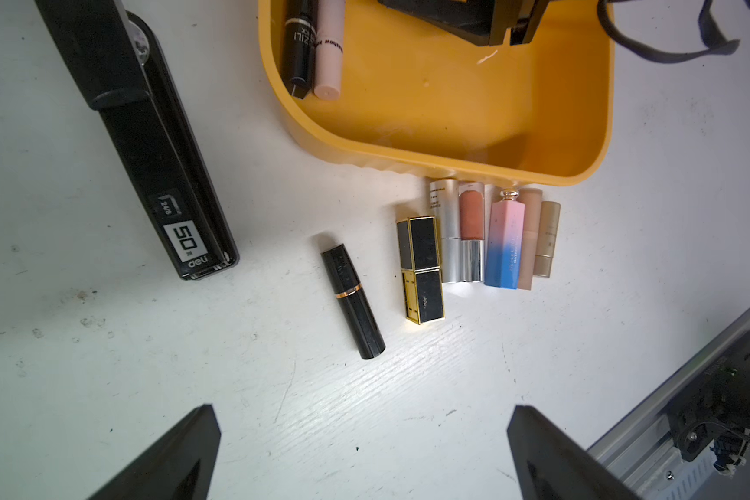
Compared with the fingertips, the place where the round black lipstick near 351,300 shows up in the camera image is higher.
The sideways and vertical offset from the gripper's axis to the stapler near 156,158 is 10.5 centimeters to the left and 6.4 centimeters up.
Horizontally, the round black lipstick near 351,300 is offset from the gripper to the left.
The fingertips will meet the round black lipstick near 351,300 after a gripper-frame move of 1.5 centimeters to the left, 2.9 centimeters down and 10.6 centimeters forward.
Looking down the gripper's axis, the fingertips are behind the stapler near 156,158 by 8.5 centimeters.
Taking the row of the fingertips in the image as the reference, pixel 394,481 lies below it.
